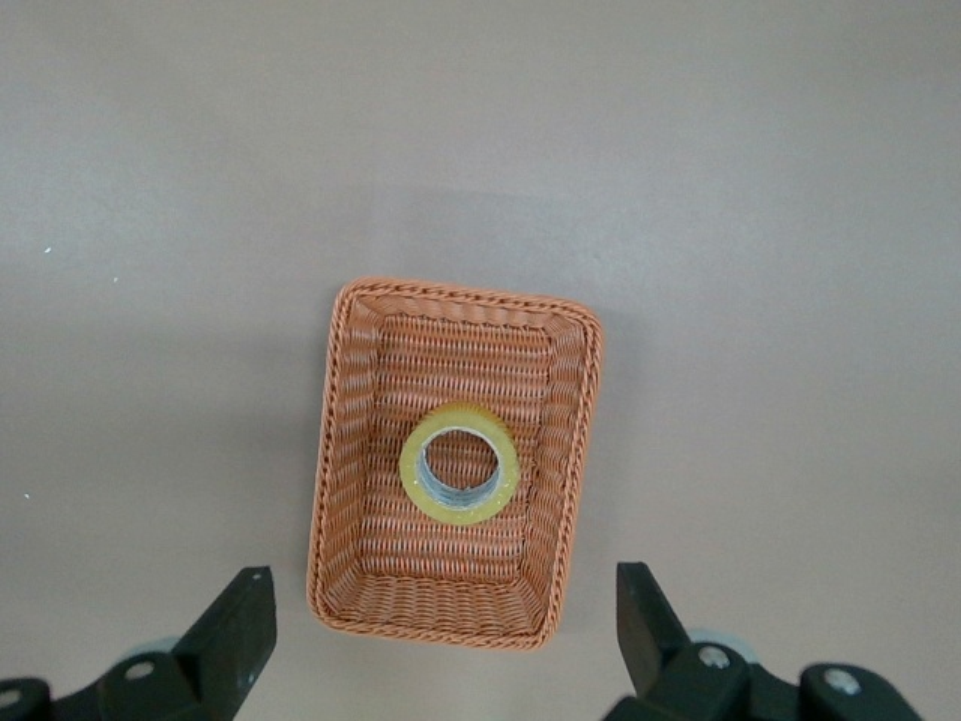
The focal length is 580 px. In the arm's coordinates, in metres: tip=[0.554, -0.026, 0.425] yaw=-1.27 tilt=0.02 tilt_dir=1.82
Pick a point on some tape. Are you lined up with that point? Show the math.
Tape: pixel (461, 506)
Where the gripper would land: (478, 374)
Error right in the picture ≈ -0.018 m
Error up in the picture ≈ -0.121 m
Picture right, in the arm's axes = (cos(yaw), sin(yaw)) = (cos(-1.27), sin(-1.27)) = (0.296, -0.955)
Picture up, in the arm's axes = (-sin(yaw), cos(yaw)) = (0.955, 0.296)
Move = error right × picture right + error up × picture up = -0.018 × (0.296, -0.955) + (-0.121) × (0.955, 0.296) = (-0.121, -0.019) m
Target = tip + move = (0.554, -0.026) + (-0.121, -0.019) = (0.433, -0.045) m
Distance to move = √((-0.121)² + (-0.019)²) = 0.122 m
Lined up (within 0.02 m)? 0.122 ≥ 0.02, so no
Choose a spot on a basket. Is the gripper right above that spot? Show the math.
Basket: pixel (415, 346)
Where the gripper would land: (478, 374)
Error right in the picture ≈ -0.062 m
Error up in the picture ≈ 0.030 m
Picture right, in the arm's axes = (cos(yaw), sin(yaw)) = (cos(-1.27), sin(-1.27)) = (0.296, -0.955)
Picture up, in the arm's axes = (-sin(yaw), cos(yaw)) = (0.955, 0.296)
Move = error right × picture right + error up × picture up = -0.062 × (0.296, -0.955) + 0.030 × (0.955, 0.296) = (0.010, 0.068) m
Target = tip + move = (0.554, -0.026) + (0.010, 0.068) = (0.564, 0.042) m
Distance to move = √(0.010² + 0.068²) = 0.069 m
Lined up (within 0.02 m)? 0.069 ≥ 0.02, so no
